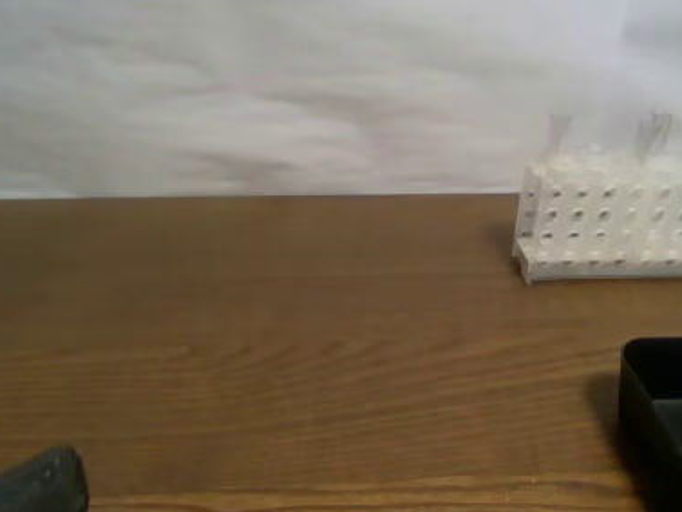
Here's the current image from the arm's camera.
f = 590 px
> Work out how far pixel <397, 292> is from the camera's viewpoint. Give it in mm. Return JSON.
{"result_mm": 466}
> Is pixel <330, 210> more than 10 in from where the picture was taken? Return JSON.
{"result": true}
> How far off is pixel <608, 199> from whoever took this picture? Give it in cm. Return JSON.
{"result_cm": 45.0}
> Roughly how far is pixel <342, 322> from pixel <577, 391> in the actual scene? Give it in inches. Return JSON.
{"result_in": 6.6}
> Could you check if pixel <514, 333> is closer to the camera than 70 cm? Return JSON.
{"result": true}
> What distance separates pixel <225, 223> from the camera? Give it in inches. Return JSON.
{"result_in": 22.7}
